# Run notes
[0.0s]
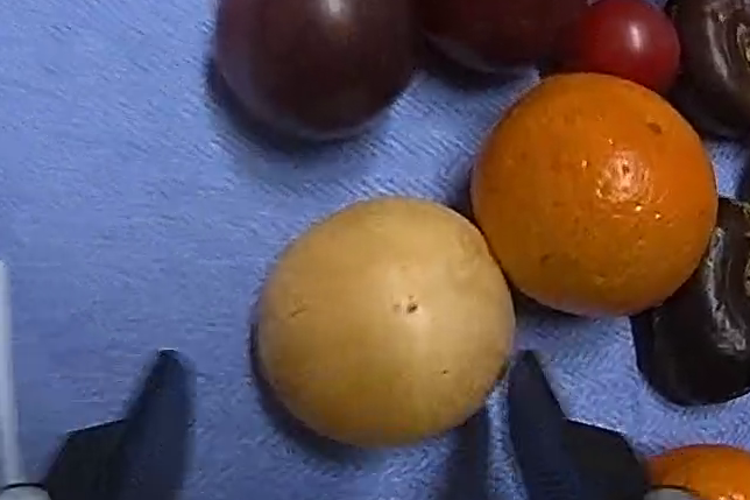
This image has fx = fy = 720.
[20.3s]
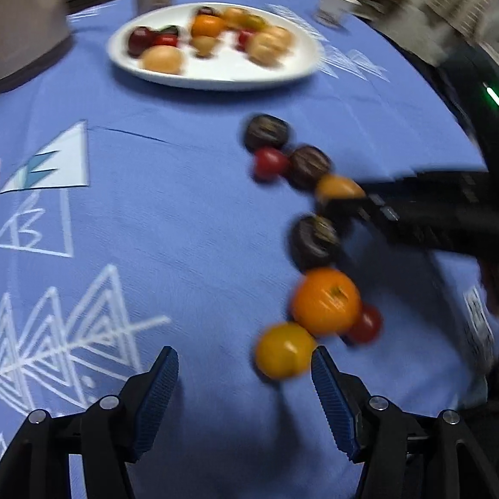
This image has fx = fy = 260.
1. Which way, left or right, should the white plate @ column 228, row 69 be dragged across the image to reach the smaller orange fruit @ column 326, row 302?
Right
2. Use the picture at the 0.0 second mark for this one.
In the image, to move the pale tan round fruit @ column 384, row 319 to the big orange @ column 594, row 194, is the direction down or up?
Up
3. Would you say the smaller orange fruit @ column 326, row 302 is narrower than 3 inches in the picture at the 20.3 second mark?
Yes
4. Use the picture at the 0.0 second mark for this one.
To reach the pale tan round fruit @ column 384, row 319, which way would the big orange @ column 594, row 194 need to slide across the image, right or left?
Left
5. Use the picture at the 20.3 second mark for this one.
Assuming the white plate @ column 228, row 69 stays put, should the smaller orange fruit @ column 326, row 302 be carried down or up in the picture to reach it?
Up
